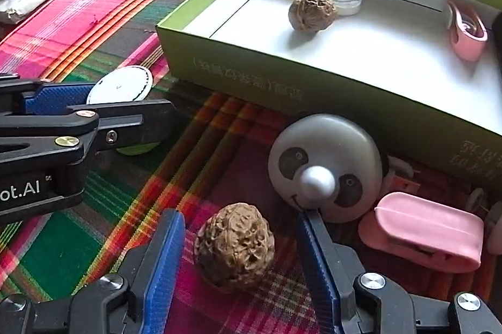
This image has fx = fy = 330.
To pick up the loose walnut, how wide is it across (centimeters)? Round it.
I'd say 3 centimetres.
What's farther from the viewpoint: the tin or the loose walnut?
The tin lies farther out.
